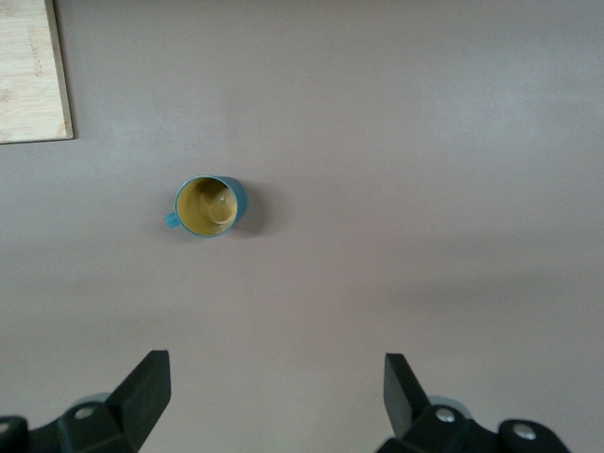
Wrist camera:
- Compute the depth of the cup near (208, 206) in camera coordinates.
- Looking through the camera, the cup near (208, 206) is about 56.8cm away.
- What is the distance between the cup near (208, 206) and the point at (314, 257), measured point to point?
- The 3D distance between the cup near (208, 206) and the point at (314, 257) comes to 18.5cm.
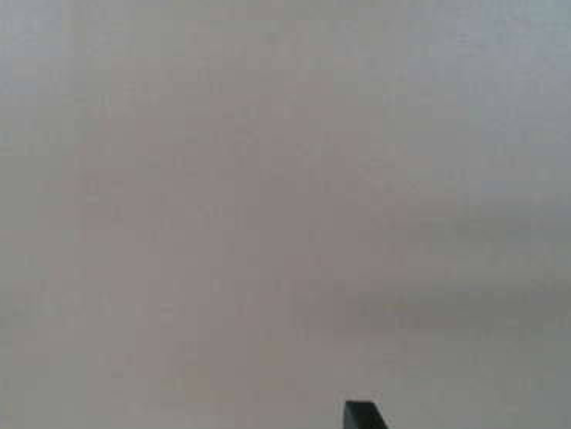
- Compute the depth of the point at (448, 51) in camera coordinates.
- Looking through the camera, the point at (448, 51) is about 55.6cm away.
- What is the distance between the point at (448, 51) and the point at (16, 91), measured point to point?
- The 3D distance between the point at (448, 51) and the point at (16, 91) comes to 39.8cm.
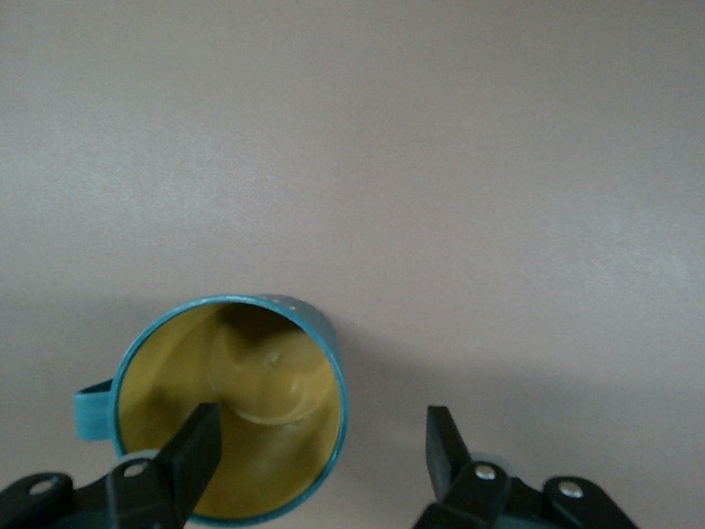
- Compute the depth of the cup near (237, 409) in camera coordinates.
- Looking through the camera, the cup near (237, 409) is about 24.2cm away.
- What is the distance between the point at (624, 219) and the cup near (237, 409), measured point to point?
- The 3D distance between the point at (624, 219) and the cup near (237, 409) comes to 25.5cm.
